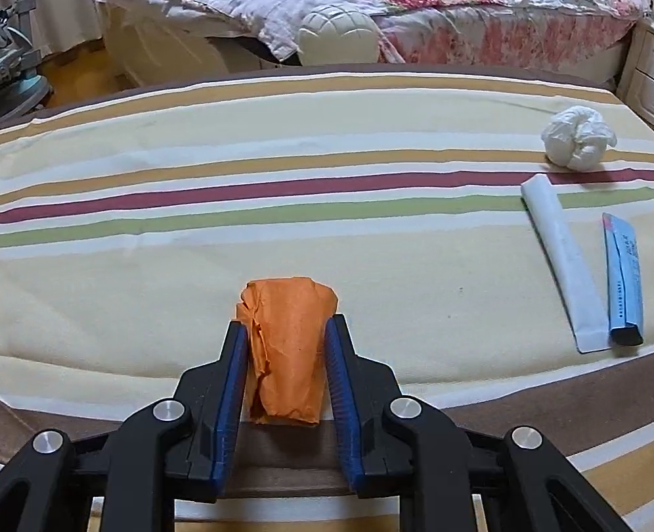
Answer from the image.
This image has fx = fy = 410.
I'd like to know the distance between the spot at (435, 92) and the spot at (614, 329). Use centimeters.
The Euclidean distance from the spot at (435, 92) to the spot at (614, 329) measures 20.3 cm.
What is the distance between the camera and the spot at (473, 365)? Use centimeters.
The spot at (473, 365) appears at a camera distance of 13.8 cm.
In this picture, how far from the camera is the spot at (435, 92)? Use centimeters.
The range from the camera to the spot at (435, 92) is 26.5 cm.
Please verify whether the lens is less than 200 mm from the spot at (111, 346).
yes
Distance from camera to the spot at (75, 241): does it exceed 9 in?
no
